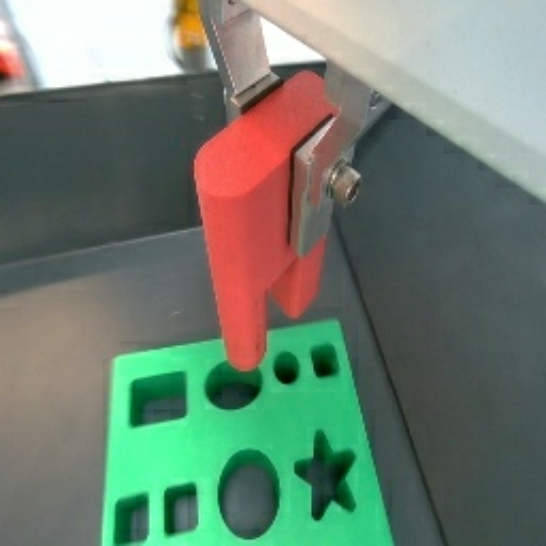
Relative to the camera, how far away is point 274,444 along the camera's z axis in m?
0.299

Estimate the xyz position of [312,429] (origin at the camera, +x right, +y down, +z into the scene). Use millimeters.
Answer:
(42, 109, 306)

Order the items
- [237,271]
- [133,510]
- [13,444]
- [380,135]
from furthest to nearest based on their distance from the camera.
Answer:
[380,135] → [13,444] → [133,510] → [237,271]

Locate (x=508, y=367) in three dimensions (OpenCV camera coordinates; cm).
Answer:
(22.1, 6.5, 30.1)

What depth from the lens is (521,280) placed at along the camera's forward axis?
0.306m

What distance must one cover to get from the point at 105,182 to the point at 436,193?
1.277 ft

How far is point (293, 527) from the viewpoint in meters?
0.271

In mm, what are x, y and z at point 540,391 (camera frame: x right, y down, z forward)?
(235, 76, 283)

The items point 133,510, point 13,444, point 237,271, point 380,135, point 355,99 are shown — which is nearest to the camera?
point 355,99

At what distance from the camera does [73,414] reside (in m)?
0.347

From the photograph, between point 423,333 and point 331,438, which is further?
point 423,333

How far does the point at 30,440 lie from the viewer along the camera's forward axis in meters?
0.334

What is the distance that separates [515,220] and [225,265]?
12.65 inches

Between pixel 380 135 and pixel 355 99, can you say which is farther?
pixel 380 135

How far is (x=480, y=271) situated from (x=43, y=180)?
48.0 centimetres

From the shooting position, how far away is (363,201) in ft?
1.482

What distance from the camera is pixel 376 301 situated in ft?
1.347

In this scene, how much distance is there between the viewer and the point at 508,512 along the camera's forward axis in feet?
0.928

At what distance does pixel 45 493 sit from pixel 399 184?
0.459 m

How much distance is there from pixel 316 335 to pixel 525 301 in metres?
0.193

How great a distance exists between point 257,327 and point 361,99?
8.9 centimetres

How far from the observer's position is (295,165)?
11.4 centimetres

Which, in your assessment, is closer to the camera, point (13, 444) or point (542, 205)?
point (542, 205)
